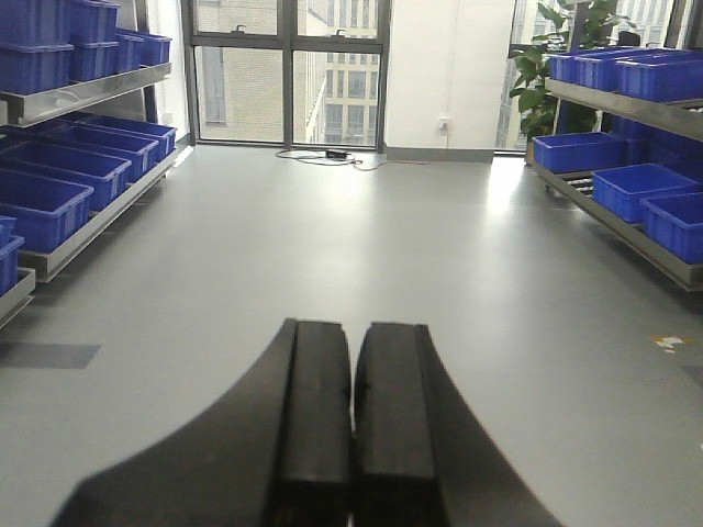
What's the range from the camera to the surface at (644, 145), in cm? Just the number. 310.8
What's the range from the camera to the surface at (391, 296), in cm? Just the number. 212.4
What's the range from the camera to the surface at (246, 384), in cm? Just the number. 10.0
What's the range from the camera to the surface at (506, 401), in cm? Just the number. 154.0
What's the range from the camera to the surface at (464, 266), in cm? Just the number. 243.3
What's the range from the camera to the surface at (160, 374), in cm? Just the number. 160.8
